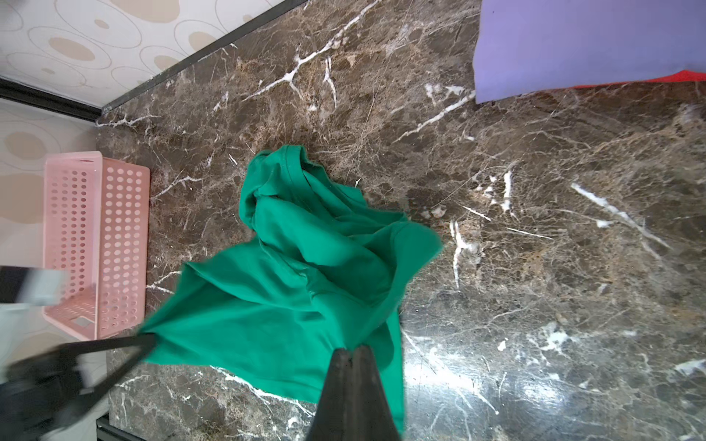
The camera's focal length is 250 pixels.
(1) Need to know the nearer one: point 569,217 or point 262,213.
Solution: point 569,217
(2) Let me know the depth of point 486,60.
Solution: around 22.7 cm
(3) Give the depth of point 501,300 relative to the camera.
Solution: around 26.3 cm
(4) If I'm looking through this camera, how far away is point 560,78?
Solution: around 20.7 cm
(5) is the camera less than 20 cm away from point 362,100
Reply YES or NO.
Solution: NO
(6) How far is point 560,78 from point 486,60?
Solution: around 6.2 cm
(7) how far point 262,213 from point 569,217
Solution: around 33.9 cm
